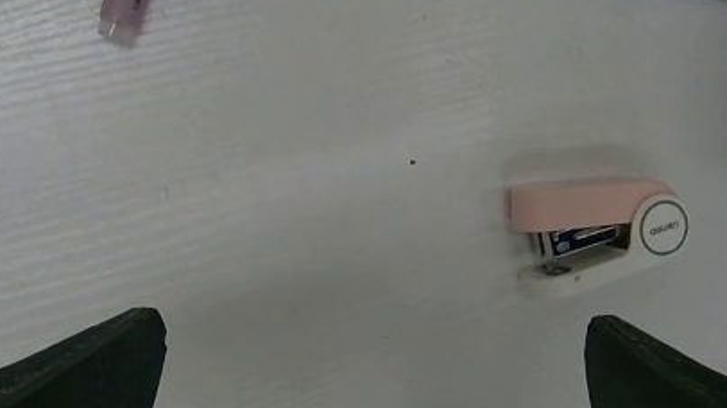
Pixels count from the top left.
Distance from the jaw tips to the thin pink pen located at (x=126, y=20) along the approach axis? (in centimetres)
11.5 centimetres
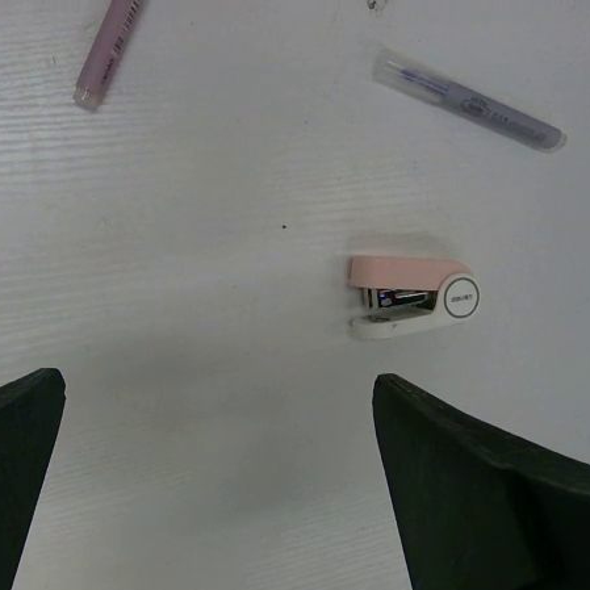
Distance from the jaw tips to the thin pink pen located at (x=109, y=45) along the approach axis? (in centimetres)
14.8 centimetres
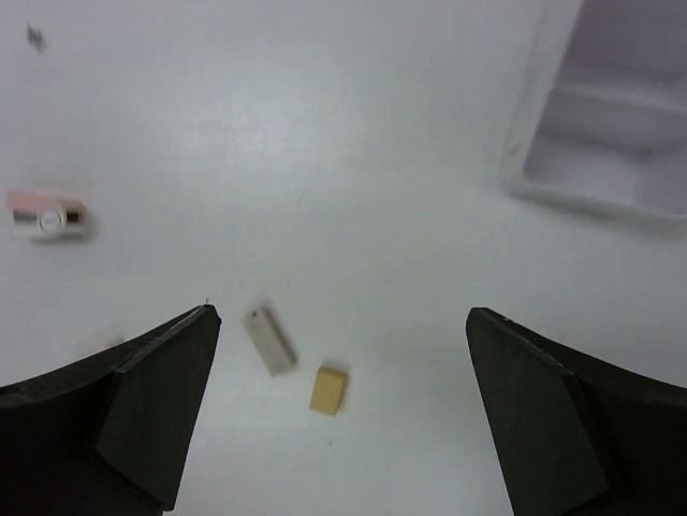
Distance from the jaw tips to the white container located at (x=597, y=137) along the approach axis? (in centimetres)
15.6 centimetres
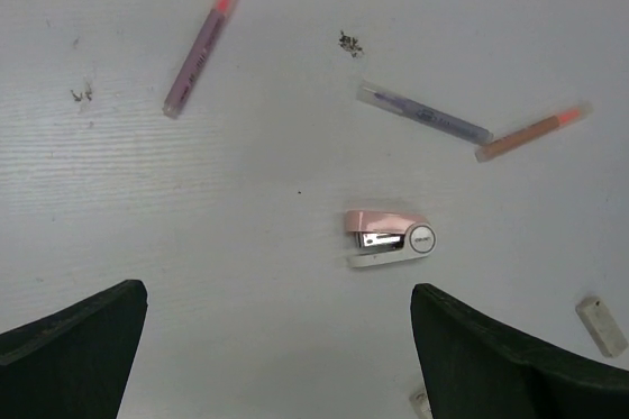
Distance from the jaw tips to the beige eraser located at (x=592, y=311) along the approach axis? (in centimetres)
11.0 centimetres
